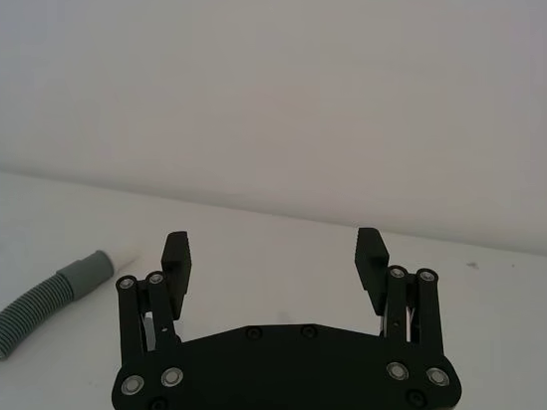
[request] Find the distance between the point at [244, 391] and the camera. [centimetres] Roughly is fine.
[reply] 10 centimetres.
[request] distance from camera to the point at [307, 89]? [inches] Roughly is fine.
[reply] 16 inches.
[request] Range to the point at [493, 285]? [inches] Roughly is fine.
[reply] 16 inches.
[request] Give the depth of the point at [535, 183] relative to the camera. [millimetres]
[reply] 420 millimetres.
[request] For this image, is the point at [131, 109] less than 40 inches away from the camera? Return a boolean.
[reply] True
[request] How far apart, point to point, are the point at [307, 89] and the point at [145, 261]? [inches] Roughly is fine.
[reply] 9 inches.
